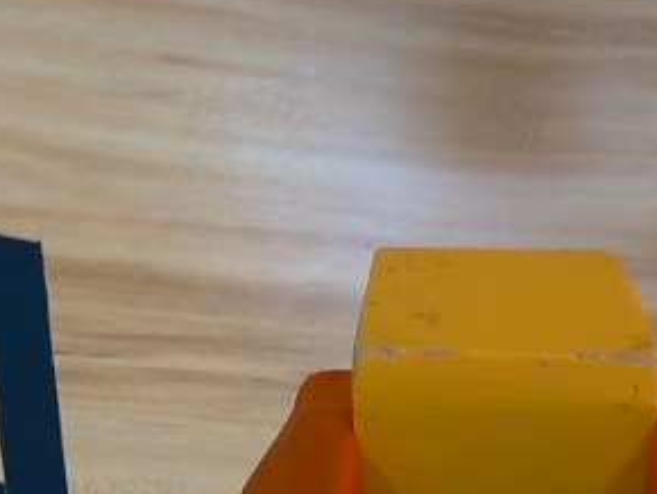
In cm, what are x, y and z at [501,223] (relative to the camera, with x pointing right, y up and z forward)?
(4.7, 0.6, 24.0)

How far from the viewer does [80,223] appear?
0.258 meters

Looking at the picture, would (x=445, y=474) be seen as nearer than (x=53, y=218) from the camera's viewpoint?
Yes

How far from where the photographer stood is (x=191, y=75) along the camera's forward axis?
24.0 centimetres

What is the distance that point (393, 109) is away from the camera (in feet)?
0.770

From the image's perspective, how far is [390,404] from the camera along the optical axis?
0.394ft

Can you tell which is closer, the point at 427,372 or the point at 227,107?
the point at 427,372

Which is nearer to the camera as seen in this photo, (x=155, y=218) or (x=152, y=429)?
(x=155, y=218)

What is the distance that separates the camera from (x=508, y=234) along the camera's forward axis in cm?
24.1

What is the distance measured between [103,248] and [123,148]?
0.030 metres

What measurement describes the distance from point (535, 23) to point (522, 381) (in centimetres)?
13.1

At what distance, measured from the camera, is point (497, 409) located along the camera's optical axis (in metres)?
0.118

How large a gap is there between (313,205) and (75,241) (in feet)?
0.223

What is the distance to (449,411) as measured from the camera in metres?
0.119

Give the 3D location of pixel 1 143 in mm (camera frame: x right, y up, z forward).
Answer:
(-85, 26, 254)

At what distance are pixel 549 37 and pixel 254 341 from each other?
11.7cm

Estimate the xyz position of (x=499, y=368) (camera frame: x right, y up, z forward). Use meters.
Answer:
(0.023, -0.016, 0.117)

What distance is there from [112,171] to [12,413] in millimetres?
86

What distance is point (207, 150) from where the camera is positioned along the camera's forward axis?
24.6 centimetres

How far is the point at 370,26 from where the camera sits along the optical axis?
9.01 inches

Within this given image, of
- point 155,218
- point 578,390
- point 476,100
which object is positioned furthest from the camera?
point 155,218

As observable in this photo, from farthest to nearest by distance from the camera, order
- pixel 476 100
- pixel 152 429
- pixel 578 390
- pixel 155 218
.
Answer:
1. pixel 152 429
2. pixel 155 218
3. pixel 476 100
4. pixel 578 390

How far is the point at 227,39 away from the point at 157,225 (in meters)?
0.054
